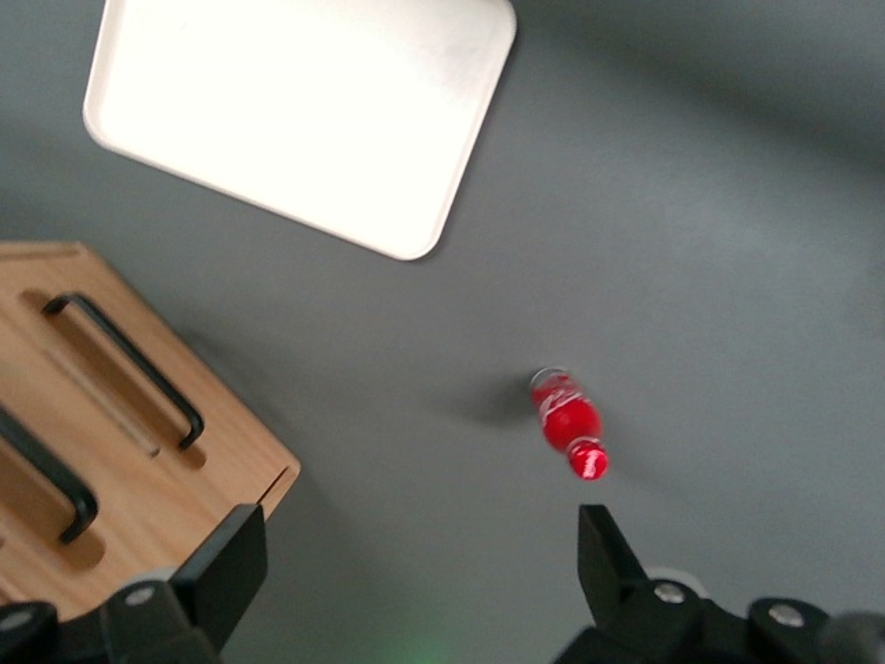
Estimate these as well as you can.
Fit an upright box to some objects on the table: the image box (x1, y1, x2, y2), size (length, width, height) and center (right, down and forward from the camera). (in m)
1. red soda bottle: [530, 368, 608, 480]; [0.047, 0.042, 0.189]; [0.113, 0.071, 0.494] m

